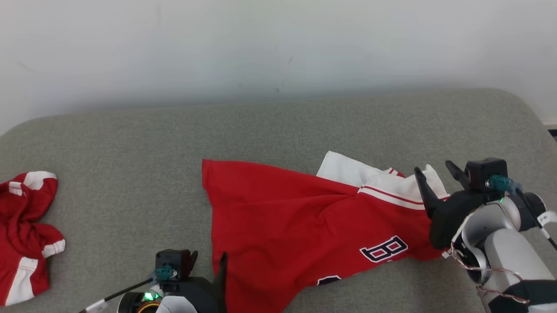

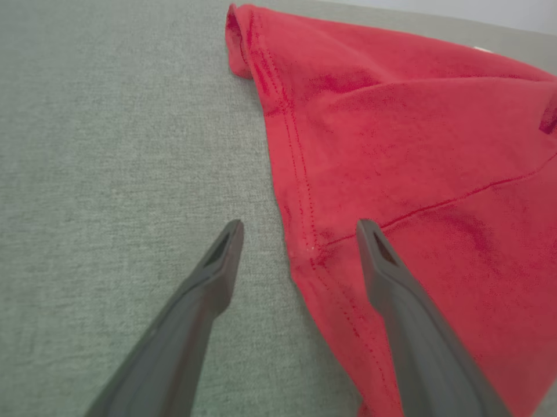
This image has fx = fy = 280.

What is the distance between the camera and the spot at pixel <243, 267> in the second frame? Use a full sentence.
Looking through the camera, the spot at pixel <243, 267> in the second frame is about 12.5 cm away.
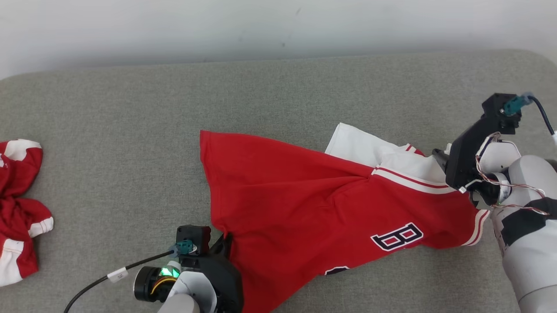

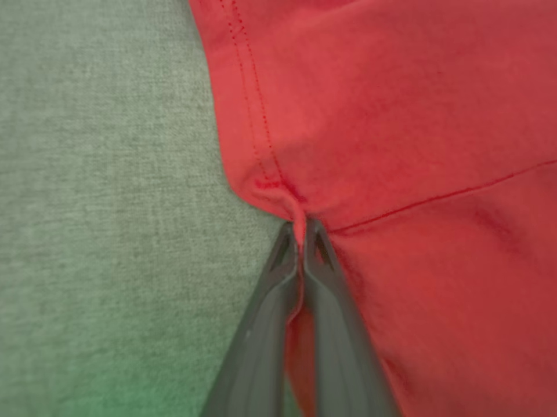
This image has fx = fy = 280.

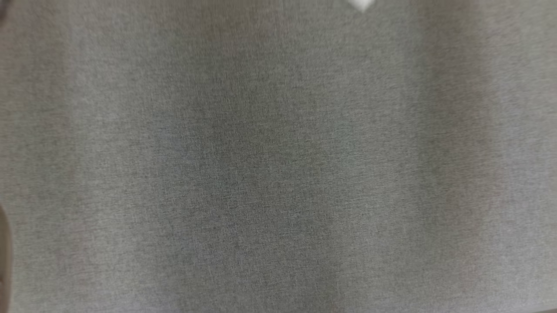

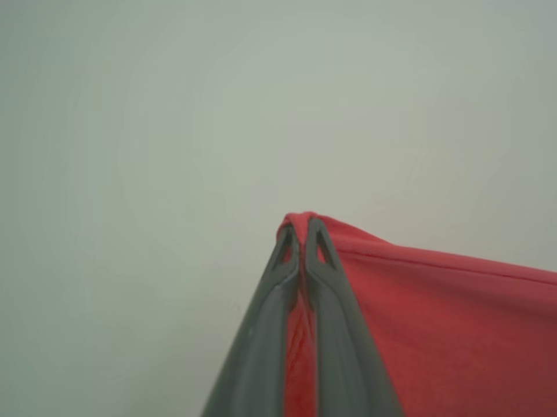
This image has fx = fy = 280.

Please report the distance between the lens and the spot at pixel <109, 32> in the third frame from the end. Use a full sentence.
The spot at pixel <109, 32> in the third frame from the end lies at roughly 11.3 cm from the camera.
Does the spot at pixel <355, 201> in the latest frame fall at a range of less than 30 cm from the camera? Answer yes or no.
no
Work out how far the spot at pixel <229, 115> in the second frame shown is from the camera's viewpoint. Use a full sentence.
From the lens, the spot at pixel <229, 115> in the second frame shown is about 17.1 cm away.
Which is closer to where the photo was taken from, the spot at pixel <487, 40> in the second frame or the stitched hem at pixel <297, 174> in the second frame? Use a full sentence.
Of the spot at pixel <487, 40> in the second frame and the stitched hem at pixel <297, 174> in the second frame, the shallower in depth is the stitched hem at pixel <297, 174> in the second frame.
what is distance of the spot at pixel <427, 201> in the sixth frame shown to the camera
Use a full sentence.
The estimated depth of the spot at pixel <427, 201> in the sixth frame shown from the camera is 39.7 cm.
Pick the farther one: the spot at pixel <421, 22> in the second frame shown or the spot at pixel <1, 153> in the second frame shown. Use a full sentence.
Measured from the camera, the farther of the spot at pixel <421, 22> in the second frame shown and the spot at pixel <1, 153> in the second frame shown is the spot at pixel <421, 22> in the second frame shown.
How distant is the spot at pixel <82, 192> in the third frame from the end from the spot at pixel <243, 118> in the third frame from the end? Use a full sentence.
A straight line from the spot at pixel <243, 118> in the third frame from the end to the spot at pixel <82, 192> in the third frame from the end would be 5.8 cm long.
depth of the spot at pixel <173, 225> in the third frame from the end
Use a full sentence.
The distance from the camera to the spot at pixel <173, 225> in the third frame from the end is 9.0 cm.
